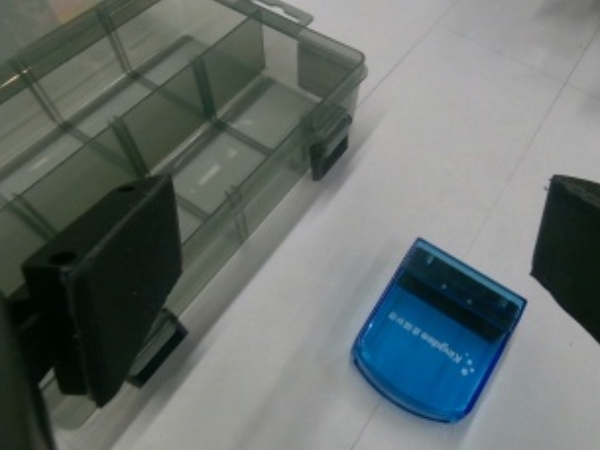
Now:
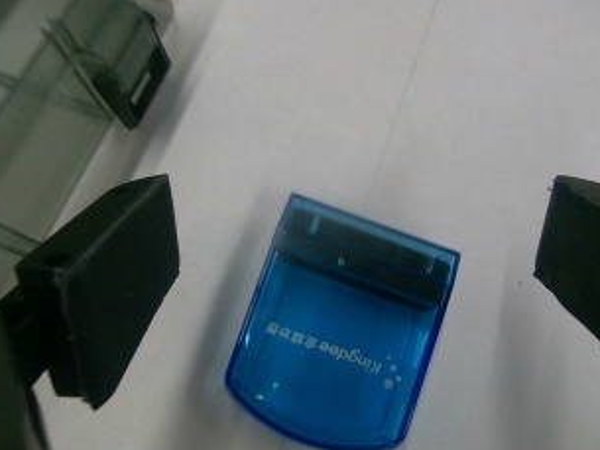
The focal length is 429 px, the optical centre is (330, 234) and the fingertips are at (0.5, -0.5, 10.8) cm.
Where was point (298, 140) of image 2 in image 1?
[421, 211]
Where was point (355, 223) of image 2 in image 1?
[456, 264]
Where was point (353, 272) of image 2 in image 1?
[451, 294]
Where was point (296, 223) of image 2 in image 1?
[418, 255]
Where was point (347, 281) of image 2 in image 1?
[446, 300]
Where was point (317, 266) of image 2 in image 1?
[428, 285]
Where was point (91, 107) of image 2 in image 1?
[300, 163]
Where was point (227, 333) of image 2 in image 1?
[351, 323]
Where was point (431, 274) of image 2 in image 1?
[505, 308]
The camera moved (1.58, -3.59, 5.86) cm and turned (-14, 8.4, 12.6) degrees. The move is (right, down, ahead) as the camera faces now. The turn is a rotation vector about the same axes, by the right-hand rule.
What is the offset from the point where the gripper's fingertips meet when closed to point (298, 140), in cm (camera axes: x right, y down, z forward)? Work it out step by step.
Same point in image 1: (421, 211)
Lens distortion: small
With the camera's turn undone = (421, 211) rotated by (14, -8.4, -12.6) degrees = (341, 91)
Parallax in y = 91 - 140 = -49 px
Pixels from centre = 91 - 234 = -143 px
Depth = (focal length * move down - pixels from centre * move ahead) / parallax = (429 * (-3.59) - (-143) * 5.86) / (-49) = (-1540.11 - (-837.98)) / (-49) = -702.13 / (-49) = 14.3 cm
Right of the camera = (x - centre x) * depth / focal length = (298 - 330) * 14.3 / 429 = -1.1 cm
Down from the camera = (y - centre y) * depth / focal length = (140 - 234) * 14.3 / 429 = -3.1 cm
Offset = (right, down, depth) - fingertips = (-1.1, -3.1, 14.3) - (0.5, -0.5, 10.8) = (-1.6, -2.6, 3.5) cm
Between the fingers? no
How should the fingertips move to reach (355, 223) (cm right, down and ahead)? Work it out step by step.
Same point in image 1: (456, 264)
Lens distortion: small
With the camera's turn undone = (456, 264) rotated by (14, -8.4, -12.6) degrees = (384, 138)
Parallax in y = 138 - 223 = -85 px
Pixels from centre = 138 - 234 = -96 px
Depth = (focal length * move down - pixels from centre * move ahead) / parallax = (429 * (-3.59) - (-96) * 5.86) / (-85) = (-1540.11 - (-562.56)) / (-85) = -977.55 / (-85) = 11.5 cm
Right of the camera = (x - centre x) * depth / focal length = (355 - 330) * 11.5 / 429 = 0.7 cm
Down from the camera = (y - centre y) * depth / focal length = (223 - 234) * 11.5 / 429 = -0.3 cm
Offset = (right, down, depth) - fingertips = (0.7, -0.3, 11.5) - (0.5, -0.5, 10.8) = (0.2, 0.2, 0.7) cm
Between the fingers? maybe
